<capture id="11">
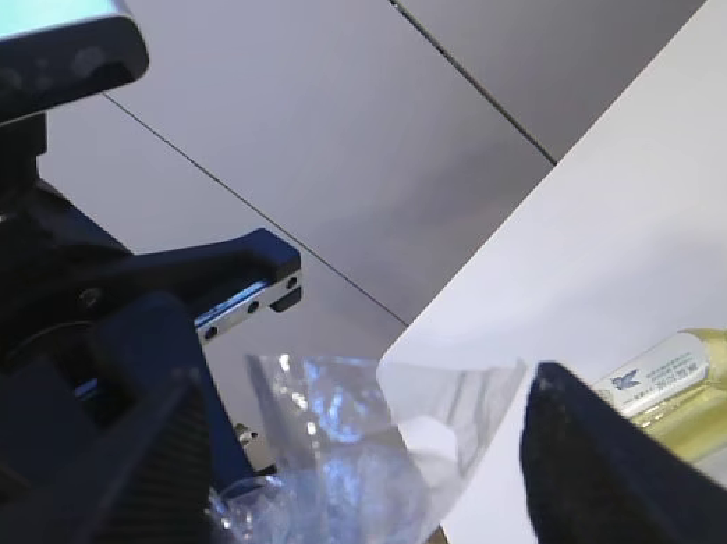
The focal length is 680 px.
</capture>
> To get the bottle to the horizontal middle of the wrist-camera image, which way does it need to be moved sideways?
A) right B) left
B
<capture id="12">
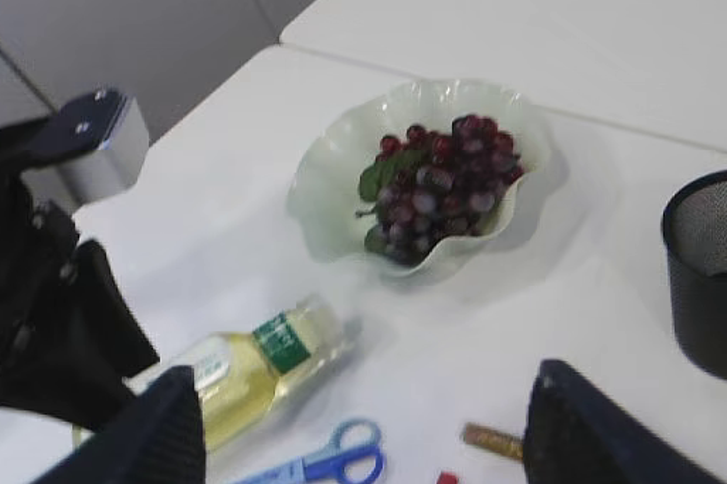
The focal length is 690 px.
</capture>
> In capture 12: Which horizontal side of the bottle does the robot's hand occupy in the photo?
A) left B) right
B
